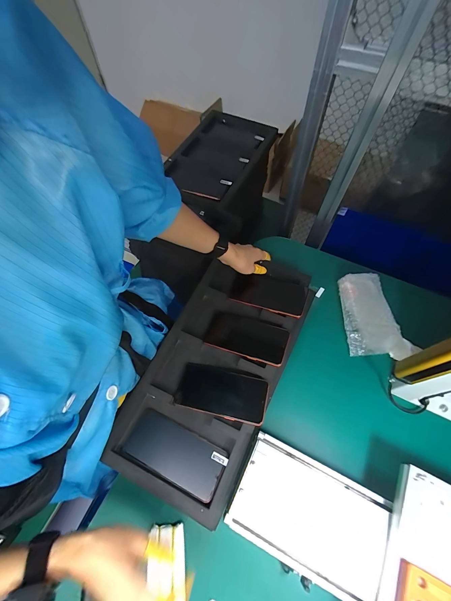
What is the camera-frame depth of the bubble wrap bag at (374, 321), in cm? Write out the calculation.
Edges: (347, 274), (396, 360)
Actual span across the view ~ 22.1 cm
Apparent span = sqrt((396 - 347)**2 + (360 - 274)**2) = 99 px
Focal length ~ 270 px
Depth = focal length * actual span / apparent span = 270 * 22.1 / 99 = 60.3 cm
